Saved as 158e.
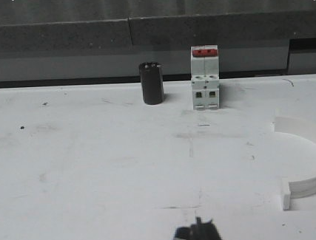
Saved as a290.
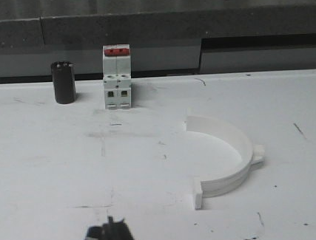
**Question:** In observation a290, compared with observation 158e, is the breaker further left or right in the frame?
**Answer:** left

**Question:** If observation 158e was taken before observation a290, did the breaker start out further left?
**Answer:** no

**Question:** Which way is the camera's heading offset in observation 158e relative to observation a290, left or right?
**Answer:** left

